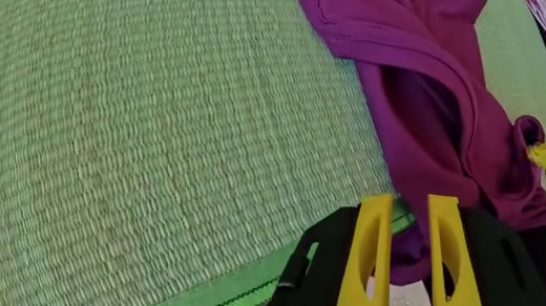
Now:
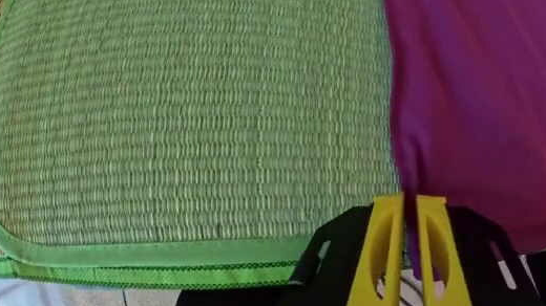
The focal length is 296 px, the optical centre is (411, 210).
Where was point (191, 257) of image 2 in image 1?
moved
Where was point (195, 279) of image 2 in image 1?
moved
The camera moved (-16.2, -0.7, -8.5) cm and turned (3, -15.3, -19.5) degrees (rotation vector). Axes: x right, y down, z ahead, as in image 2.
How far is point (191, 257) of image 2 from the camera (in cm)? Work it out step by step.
In image 1: it moved, so can't triangulate
Estimated depth ≈ 16.8 cm
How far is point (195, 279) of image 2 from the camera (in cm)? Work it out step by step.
In image 1: it moved, so can't triangulate
Estimated depth ≈ 17.1 cm
